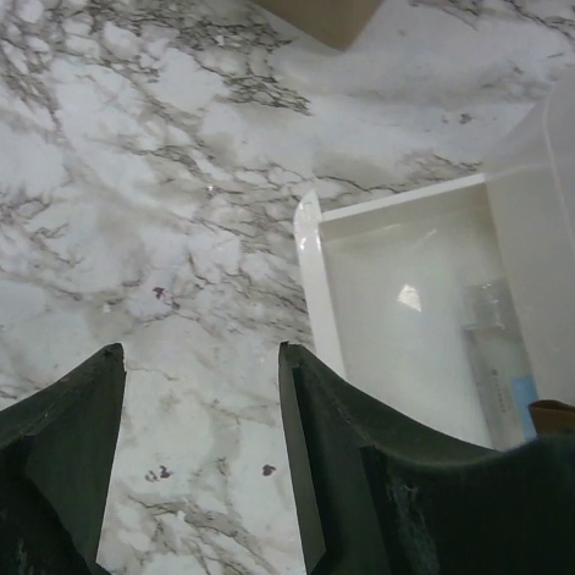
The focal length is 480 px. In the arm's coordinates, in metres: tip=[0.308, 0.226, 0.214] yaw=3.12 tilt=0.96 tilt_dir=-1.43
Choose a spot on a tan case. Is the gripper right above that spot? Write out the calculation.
Tan case: pixel (333, 20)
Where the gripper would land: (281, 339)
Gap right in the picture ≈ 0.044 m
Gap up in the picture ≈ 0.199 m
Picture right, in the arm's axes = (cos(yaw), sin(yaw)) = (cos(3.12), sin(3.12)) = (-1.000, 0.022)
Picture up, in the arm's axes = (-sin(yaw), cos(yaw)) = (-0.022, -1.000)
Move = gap right × picture right + gap up × picture up = 0.044 × (-1.000, 0.022) + 0.199 × (-0.022, -1.000) = (-0.048, -0.198) m
Target = tip + move = (0.308, 0.226) + (-0.048, -0.198) = (0.260, 0.028) m
Distance to move = √((-0.048)² + (-0.198)²) = 0.204 m
Lined up (within 0.02 m)? 0.204 ≥ 0.02, so no
